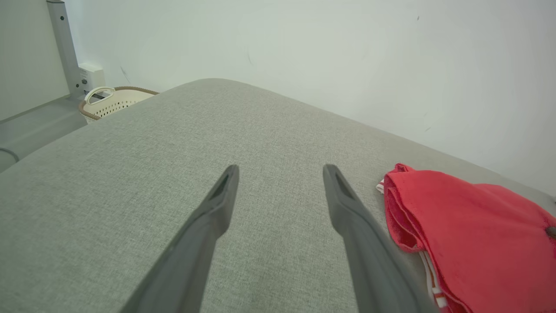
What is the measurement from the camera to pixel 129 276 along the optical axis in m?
0.14

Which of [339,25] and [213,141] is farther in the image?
[339,25]

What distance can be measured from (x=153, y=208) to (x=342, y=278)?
169 millimetres

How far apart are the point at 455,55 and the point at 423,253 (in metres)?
0.55

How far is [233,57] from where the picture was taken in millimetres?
617

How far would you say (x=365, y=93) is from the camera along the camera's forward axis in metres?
0.58

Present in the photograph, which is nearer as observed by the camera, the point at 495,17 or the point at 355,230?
the point at 355,230

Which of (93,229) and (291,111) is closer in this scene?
(93,229)

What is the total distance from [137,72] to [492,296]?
935 mm

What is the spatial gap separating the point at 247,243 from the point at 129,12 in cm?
78.8

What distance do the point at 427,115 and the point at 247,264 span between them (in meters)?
0.63

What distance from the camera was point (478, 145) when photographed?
57.9 centimetres

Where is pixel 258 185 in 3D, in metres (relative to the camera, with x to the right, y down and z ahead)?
(-0.018, 0.036, 0.221)

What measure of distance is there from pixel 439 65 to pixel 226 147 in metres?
0.58

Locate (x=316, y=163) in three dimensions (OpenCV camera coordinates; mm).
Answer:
(50, 16, 267)

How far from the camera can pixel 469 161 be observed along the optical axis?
0.60m

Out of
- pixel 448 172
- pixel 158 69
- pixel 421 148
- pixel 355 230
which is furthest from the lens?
pixel 158 69

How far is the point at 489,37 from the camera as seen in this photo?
0.46 m

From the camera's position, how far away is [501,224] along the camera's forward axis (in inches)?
8.30

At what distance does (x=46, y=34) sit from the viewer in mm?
539

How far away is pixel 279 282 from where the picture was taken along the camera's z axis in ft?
0.52

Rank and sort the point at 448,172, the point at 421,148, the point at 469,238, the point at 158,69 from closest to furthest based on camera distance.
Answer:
the point at 469,238 < the point at 448,172 < the point at 421,148 < the point at 158,69

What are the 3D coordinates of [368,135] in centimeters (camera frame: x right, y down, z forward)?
(16.6, -2.7, 37.9)
